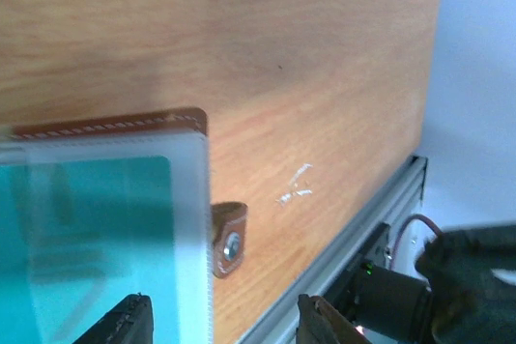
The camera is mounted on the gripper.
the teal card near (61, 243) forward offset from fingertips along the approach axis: 0.4 inches
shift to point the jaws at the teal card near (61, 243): Left 1.7 inches; up 0.6 inches
